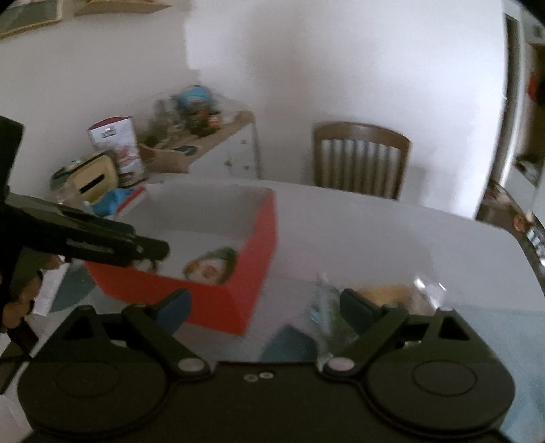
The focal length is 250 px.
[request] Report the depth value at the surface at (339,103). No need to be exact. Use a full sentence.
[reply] From the viewpoint of this photo, the surface at (339,103) is 101 cm away.
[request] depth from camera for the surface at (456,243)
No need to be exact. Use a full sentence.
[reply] Seen from the camera, the surface at (456,243) lies at a depth of 42 cm.
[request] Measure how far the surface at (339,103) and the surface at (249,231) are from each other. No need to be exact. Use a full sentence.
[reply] Going straight from the surface at (339,103) to the surface at (249,231) covers 88 cm.
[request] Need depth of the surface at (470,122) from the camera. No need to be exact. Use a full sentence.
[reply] The distance between the lens and the surface at (470,122) is 81 cm.
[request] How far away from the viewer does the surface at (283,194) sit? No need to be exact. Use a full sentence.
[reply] The surface at (283,194) lies at roughly 60 cm from the camera.
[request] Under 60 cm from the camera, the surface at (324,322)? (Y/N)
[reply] Y
